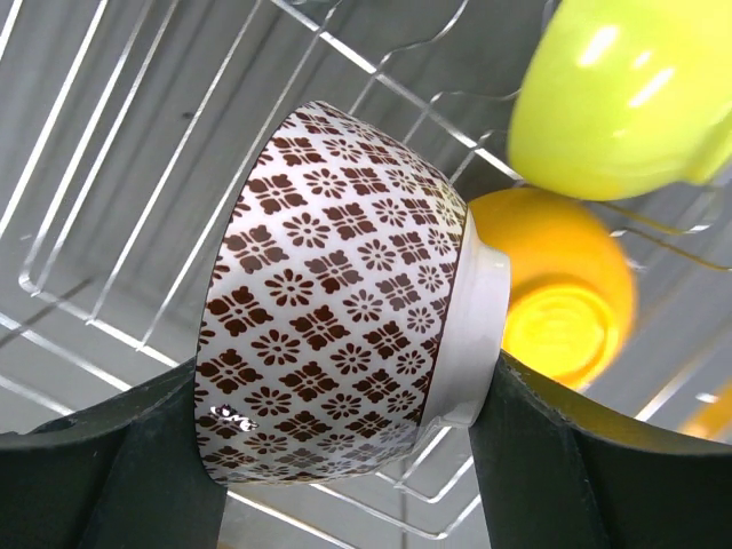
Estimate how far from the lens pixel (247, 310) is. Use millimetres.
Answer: About 86 millimetres.
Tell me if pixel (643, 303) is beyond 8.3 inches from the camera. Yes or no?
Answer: Yes.
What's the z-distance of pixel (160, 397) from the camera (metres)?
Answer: About 0.087 metres.
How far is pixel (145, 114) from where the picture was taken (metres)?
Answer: About 0.236 metres.
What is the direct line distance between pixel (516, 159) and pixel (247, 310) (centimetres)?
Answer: About 13.5 centimetres.
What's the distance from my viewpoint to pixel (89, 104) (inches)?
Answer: About 9.2 inches.
